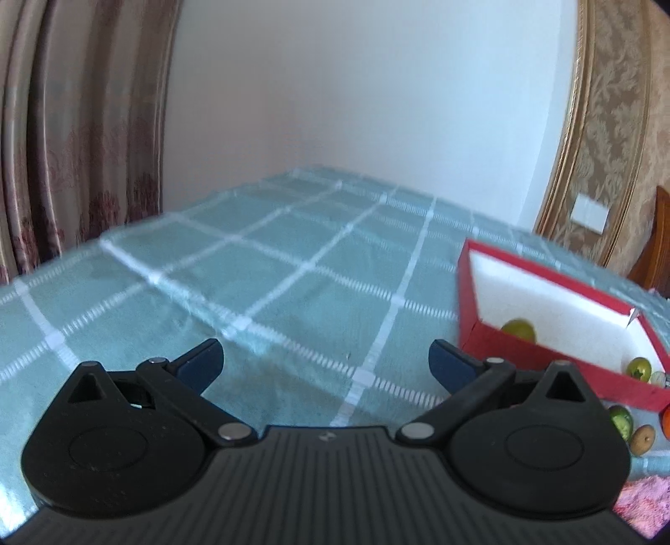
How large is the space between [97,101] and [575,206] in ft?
4.71

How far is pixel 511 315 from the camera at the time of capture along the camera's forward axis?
278mm

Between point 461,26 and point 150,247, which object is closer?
point 150,247

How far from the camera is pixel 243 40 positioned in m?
0.73

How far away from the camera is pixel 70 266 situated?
8.30 inches

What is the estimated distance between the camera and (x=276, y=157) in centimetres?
88.5

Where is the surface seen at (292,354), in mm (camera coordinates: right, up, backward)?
(-21, -56, -192)

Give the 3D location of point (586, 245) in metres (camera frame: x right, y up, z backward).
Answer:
(0.878, 0.068, -0.783)

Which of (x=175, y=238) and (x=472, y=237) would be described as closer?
(x=175, y=238)

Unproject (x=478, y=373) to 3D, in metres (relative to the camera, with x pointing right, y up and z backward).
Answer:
(0.053, -0.038, -0.095)

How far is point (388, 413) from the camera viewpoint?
0.16 metres

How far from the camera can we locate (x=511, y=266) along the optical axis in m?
0.34

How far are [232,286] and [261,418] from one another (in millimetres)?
123

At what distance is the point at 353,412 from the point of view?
0.16 metres

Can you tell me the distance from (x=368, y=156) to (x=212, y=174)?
0.49 m

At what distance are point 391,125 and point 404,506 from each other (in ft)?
2.96

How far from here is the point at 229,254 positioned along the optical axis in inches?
11.30

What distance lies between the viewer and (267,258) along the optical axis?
295 mm

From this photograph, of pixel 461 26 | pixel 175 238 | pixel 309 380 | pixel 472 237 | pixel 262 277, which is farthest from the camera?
pixel 461 26

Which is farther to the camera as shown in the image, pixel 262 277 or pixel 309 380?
pixel 262 277

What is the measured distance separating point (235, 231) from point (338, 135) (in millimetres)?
622

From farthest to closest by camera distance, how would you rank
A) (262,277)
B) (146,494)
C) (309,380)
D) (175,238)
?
(175,238)
(262,277)
(309,380)
(146,494)

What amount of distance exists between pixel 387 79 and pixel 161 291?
81.8 cm
